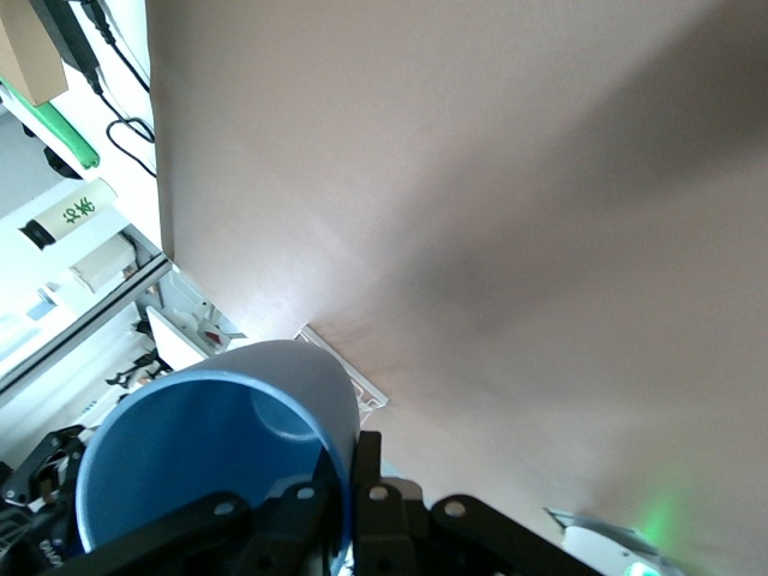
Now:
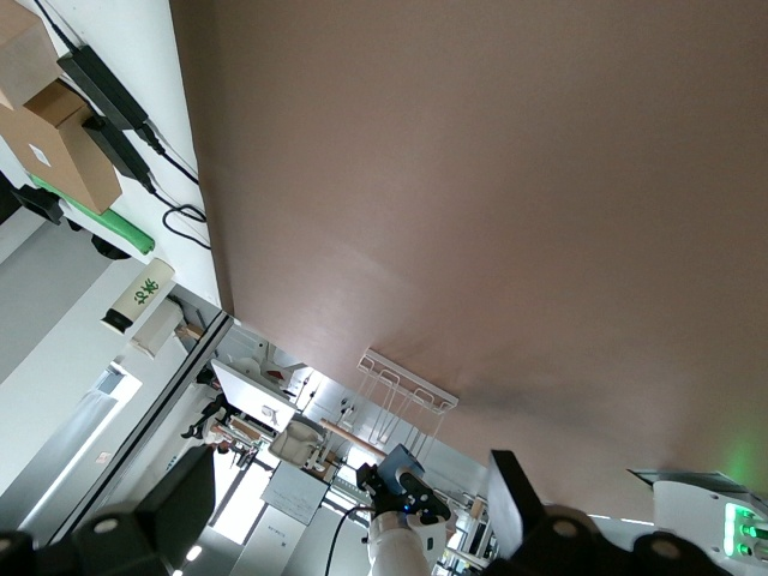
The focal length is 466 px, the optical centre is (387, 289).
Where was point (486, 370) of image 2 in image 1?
[422, 373]
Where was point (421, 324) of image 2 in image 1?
[364, 308]
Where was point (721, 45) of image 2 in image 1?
out of view
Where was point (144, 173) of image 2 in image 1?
[91, 67]
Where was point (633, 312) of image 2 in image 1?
[592, 339]
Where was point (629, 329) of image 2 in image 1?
[583, 357]
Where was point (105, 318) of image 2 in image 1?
[23, 229]
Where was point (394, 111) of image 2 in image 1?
[377, 34]
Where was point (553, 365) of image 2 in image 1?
[493, 382]
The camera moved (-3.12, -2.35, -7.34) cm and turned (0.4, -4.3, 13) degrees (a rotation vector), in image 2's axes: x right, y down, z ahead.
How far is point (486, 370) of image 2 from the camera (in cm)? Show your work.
Same point in image 1: (422, 373)
Lens distortion: small
Without the rotation = (422, 373) rotated by (-0.4, 4.3, -13) degrees = (476, 363)
Parallax in x = 476 - 486 = -10 px
Pixels from centre = 476 - 387 = 89 px
Depth = (focal length * move right - pixels from centre * move ahead) / parallax = (466 * (-3.12) - 89 * (-7.34)) / (-10) = (-1453.92 - (-653.26)) / (-10) = -800.66 / (-10) = 80.1 cm
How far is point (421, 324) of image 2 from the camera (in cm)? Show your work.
Same point in image 1: (364, 308)
Lens distortion: small
Without the rotation = (364, 308) rotated by (-0.4, 4.3, -13) degrees = (404, 312)
Parallax in x = 404 - 421 = -17 px
Pixels from centre = 404 - 387 = 17 px
Depth = (focal length * move right - pixels from centre * move ahead) / parallax = (466 * (-3.12) - 17 * (-7.34)) / (-17) = (-1453.92 - (-124.78)) / (-17) = -1329.14 / (-17) = 78.2 cm
